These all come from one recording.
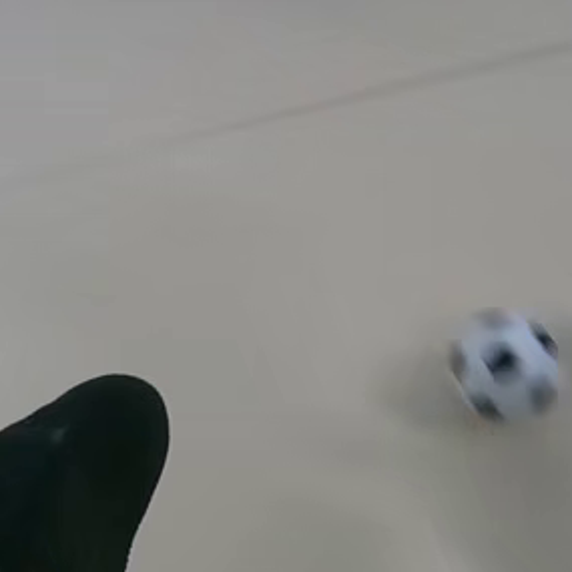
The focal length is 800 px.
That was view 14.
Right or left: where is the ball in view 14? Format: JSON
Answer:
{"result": "right"}
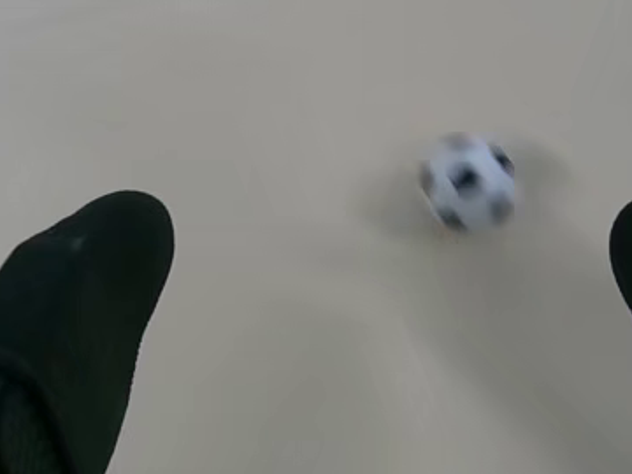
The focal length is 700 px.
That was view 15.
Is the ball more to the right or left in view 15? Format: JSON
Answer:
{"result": "right"}
